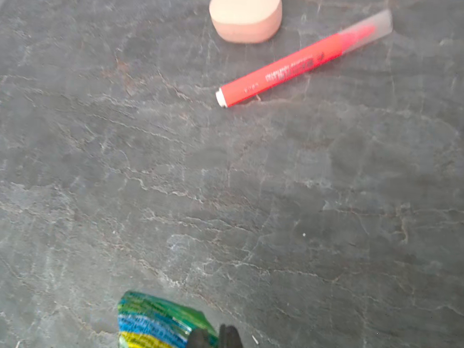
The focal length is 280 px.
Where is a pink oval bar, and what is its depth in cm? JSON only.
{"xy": [245, 11], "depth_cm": 22.2}
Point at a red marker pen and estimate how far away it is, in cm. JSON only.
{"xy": [300, 63], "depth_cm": 21.1}
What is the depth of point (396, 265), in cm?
16.8
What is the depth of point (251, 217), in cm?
20.4
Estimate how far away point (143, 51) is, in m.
0.28
